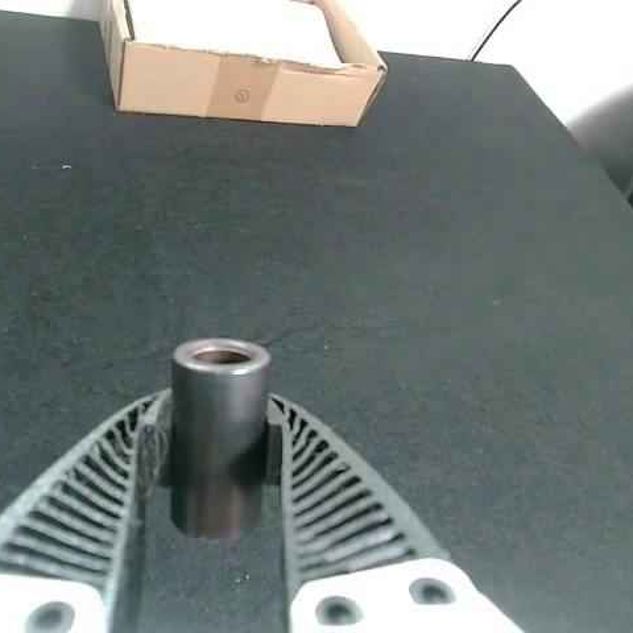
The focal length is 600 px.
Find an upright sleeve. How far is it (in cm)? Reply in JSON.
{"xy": [220, 396], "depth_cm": 11.5}
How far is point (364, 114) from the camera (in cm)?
48.9
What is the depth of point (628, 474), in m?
0.331
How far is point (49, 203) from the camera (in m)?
0.344
